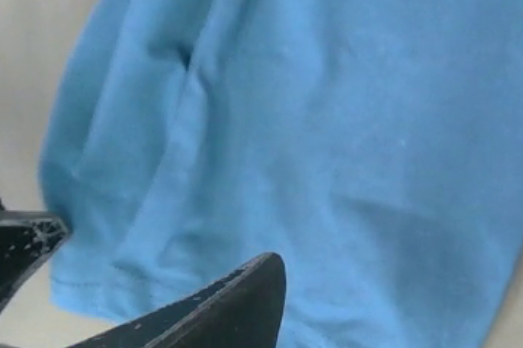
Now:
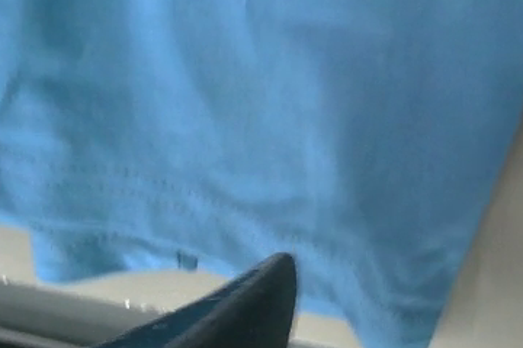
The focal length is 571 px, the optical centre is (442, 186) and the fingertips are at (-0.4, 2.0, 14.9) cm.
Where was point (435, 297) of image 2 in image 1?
out of view
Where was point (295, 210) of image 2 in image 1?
[352, 329]
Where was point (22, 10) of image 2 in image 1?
[187, 193]
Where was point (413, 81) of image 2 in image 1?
[442, 246]
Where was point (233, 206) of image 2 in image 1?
[305, 323]
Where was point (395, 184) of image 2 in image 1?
[426, 316]
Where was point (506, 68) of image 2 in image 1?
[505, 241]
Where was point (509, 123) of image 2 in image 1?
[505, 278]
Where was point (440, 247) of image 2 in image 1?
out of view
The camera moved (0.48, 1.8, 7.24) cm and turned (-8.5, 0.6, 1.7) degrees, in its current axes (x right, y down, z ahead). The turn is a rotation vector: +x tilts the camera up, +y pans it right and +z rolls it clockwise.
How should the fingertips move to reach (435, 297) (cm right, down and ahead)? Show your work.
Match in image 1: out of view, so can't triangulate
Depth by eye: about 16.3 cm
Right of the camera = (x - centre x) * depth / focal length = (435 - 442) * 16.3 / 571 = -0.2 cm
Down from the camera = (y - centre y) * depth / focal length = (297 - 186) * 16.3 / 571 = 3.2 cm
From the fingertips = (right, down, depth) - fingertips = (-0.2, 3.2, 16.3) - (-0.4, 2.0, 14.9) = (0.2, 1.2, 1.4) cm
Would closing now pinch that exact spot? no
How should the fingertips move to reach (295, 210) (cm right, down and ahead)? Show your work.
Match in image 1: (352, 329)
Lens distortion: small
With the camera's turn undone = (352, 329) rotated by (8.5, -0.6, -1.7) degrees = (351, 244)
Disparity in x = 351 - 295 = 56 px
Pixels from centre = 351 - 442 = -91 px
Depth = (focal length * move right - pixels from centre * move ahead) / disparity = (571 * 0.48 - (-91) * 7.24) / 56 = (274.08 - (-658.84)) / 56 = 932.92 / 56 = 16.7 cm
Right of the camera = (x - centre x) * depth / focal length = (295 - 442) * 16.7 / 571 = -4.3 cm
Down from the camera = (y - centre y) * depth / focal length = (210 - 186) * 16.7 / 571 = 0.7 cm
From the fingertips = (right, down, depth) - fingertips = (-4.3, 0.7, 16.7) - (-0.4, 2.0, 14.9) = (-3.9, -1.3, 1.8) cm
Would closing now pinch that exact spot? no
